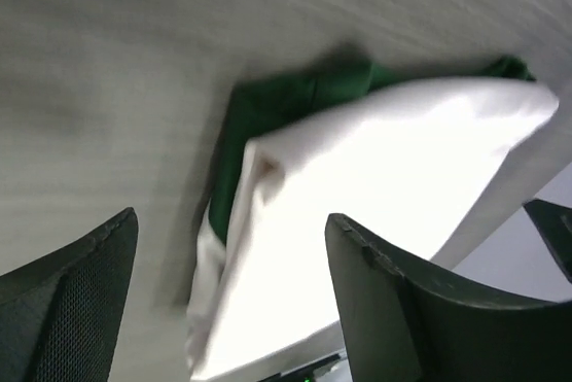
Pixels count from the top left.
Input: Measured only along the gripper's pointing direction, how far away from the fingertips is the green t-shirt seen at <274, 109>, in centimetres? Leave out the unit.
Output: 5.9
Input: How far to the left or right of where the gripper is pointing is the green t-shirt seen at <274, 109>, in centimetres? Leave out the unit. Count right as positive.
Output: 1.8
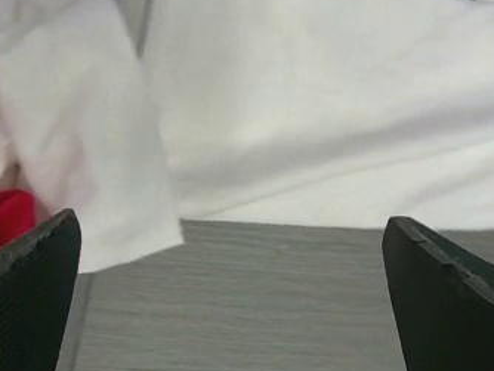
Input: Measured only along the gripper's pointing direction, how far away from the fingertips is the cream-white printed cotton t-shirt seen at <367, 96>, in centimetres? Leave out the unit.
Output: 15.4
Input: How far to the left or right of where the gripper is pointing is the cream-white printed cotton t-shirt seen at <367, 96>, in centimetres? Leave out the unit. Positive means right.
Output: 7.1
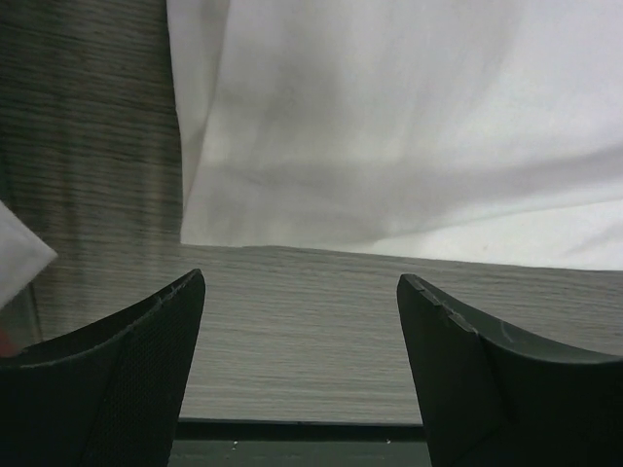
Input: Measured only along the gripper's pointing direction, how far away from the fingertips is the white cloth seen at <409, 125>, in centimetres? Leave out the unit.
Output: 5.3
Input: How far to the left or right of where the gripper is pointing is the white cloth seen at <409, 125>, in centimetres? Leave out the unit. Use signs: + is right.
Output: 4.4
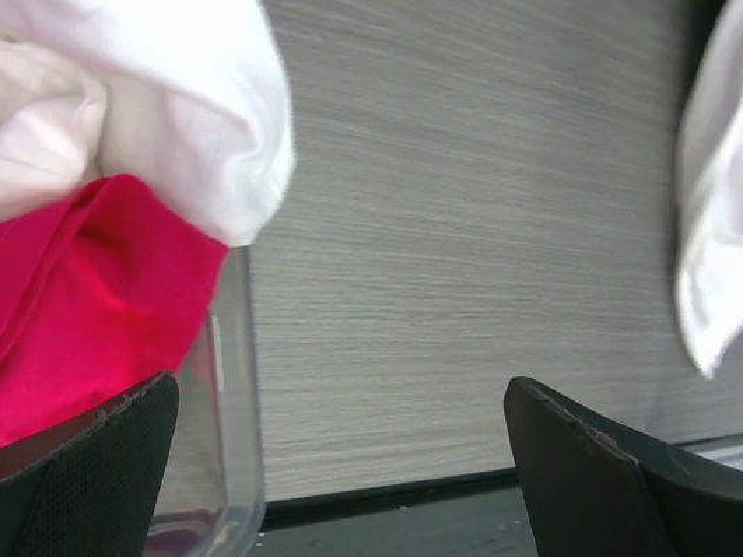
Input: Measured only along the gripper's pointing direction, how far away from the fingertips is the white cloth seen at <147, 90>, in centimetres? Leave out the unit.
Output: 8.7
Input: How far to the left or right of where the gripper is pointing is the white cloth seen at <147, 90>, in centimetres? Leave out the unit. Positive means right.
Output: -6.3
